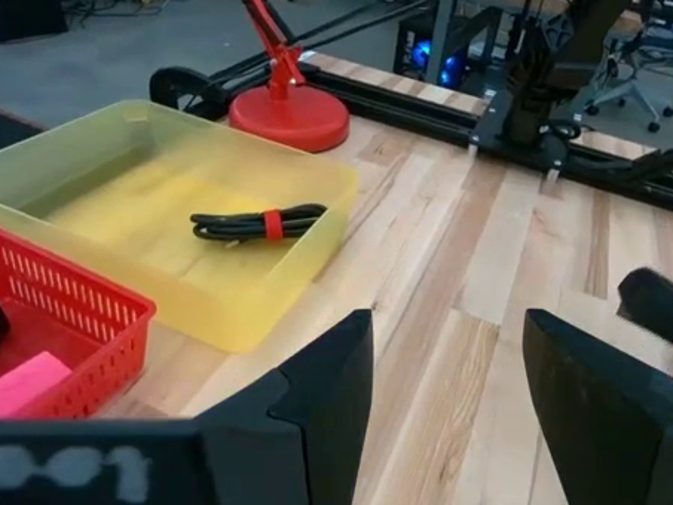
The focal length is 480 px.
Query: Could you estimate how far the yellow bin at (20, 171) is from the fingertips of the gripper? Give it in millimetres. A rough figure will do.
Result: 430
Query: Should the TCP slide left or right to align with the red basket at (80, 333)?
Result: left
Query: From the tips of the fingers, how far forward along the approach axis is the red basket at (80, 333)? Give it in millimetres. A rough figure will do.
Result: 189
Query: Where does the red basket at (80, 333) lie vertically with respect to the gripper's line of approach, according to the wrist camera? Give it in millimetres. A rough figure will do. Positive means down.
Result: 110
